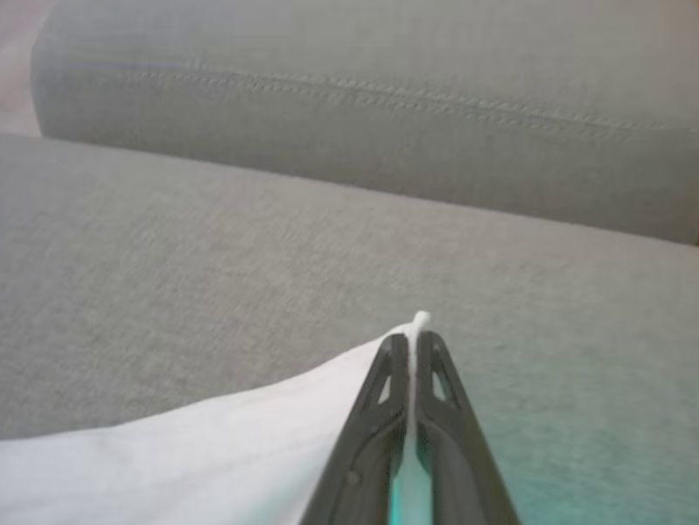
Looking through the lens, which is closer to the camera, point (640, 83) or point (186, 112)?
point (640, 83)

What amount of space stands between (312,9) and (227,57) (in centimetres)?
6.9

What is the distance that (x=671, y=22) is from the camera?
309mm

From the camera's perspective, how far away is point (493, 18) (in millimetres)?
305

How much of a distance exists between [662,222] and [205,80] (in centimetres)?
33.6

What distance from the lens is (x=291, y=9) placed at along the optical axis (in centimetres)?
33.4

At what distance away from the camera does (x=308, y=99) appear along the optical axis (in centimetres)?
31.3

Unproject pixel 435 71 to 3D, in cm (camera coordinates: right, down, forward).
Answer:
(5.7, -12.4, 29.3)

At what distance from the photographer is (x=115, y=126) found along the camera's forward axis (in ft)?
1.195

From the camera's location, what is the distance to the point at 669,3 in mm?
325

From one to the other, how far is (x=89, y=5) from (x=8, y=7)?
1225 mm

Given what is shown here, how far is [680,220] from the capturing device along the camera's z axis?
282 millimetres

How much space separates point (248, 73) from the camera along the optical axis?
1.059ft

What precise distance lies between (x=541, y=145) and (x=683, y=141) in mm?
94

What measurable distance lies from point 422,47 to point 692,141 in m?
0.189

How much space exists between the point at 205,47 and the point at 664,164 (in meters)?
0.324

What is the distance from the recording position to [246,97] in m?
0.325

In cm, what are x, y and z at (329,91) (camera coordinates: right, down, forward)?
(-1.2, -11.3, 30.7)

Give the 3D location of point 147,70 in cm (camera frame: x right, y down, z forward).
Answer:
(-14.3, -13.5, 34.3)

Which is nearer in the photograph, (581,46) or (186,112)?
(581,46)
